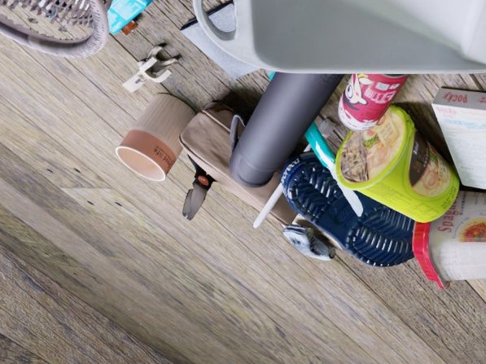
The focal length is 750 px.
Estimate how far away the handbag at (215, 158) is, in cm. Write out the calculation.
Endpoints: (204, 107), (288, 224)
True size ≈ 20.3 cm
Size in the image = √((288 - 204)² + (224 - 107)²) = 144 px
Distance from the camera = focal length · true size / size in the image = 750 · 20.3 / 144 = 105.7 cm
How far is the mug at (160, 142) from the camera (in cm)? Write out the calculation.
Endpoints: (183, 100), (135, 173)
True size ≈ 13.1 cm
Size in the image = √((183 - 135)² + (173 - 100)²) = 87 px
Distance from the camera = focal length · true size / size in the image = 750 · 13.1 / 87 = 112.9 cm
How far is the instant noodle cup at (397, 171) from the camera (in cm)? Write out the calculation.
Endpoints: (354, 130), (430, 222)
True size ≈ 14.3 cm
Size in the image = √((430 - 354)² + (222 - 130)²) = 119 px
Distance from the camera = focal length · true size / size in the image = 750 · 14.3 / 119 = 90.1 cm
